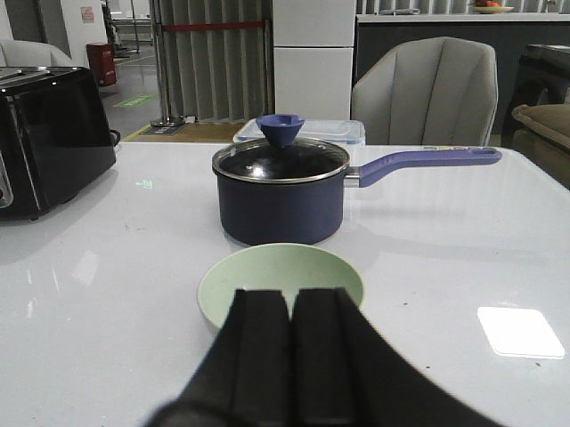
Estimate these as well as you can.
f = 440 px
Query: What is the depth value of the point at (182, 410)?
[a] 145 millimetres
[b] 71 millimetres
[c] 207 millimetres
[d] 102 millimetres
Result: b
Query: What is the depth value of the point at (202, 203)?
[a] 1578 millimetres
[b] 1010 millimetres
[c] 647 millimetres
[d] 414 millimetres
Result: c
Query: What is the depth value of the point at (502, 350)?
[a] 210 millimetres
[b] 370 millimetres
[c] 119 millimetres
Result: b
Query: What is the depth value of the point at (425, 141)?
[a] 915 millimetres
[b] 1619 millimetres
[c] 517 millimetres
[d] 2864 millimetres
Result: b
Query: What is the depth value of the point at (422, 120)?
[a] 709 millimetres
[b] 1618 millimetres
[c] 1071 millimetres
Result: b
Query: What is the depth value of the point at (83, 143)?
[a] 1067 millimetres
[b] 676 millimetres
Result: b
